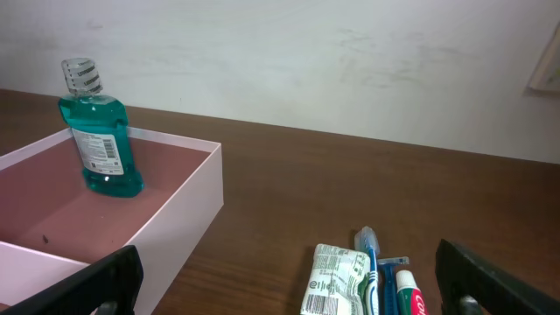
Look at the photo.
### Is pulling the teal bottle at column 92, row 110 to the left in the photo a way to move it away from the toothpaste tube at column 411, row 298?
Yes.

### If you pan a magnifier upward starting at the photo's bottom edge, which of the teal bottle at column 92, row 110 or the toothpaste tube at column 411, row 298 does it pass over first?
The toothpaste tube.

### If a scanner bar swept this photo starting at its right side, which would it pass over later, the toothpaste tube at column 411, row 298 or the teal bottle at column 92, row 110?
The teal bottle.

